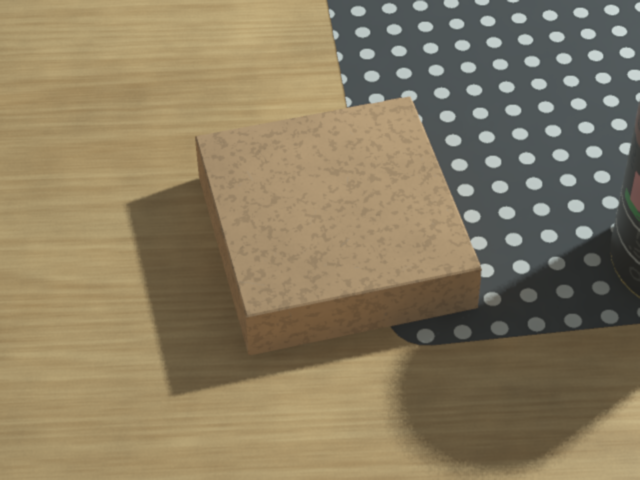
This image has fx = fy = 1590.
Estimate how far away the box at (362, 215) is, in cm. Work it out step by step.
True size: about 11.3 cm
Edges: (218, 246), (451, 197)
Size in pixels = sqrt((451 - 218)^2 + (246 - 197)^2) = 238 px
Distance from the camera = focal length * true size / size in pixels = 1590 * 11.3 / 238 = 75.5 cm
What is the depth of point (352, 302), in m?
0.721
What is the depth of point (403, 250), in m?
0.733
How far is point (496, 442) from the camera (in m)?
0.702
